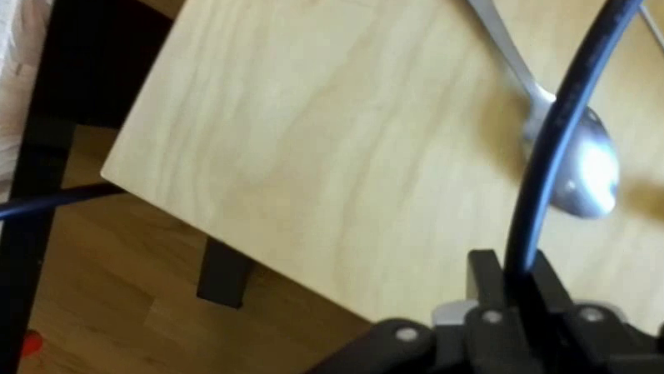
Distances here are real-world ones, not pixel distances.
distance from pixel (178, 266) to pixel (200, 24) is roughly 87.4 centimeters
Seen from the camera, pixel (547, 145) lies at a depth of 14.1 centimeters.
Seen from the camera, pixel (200, 24) lies further off than pixel (534, 195) by about 18.2 centimeters.
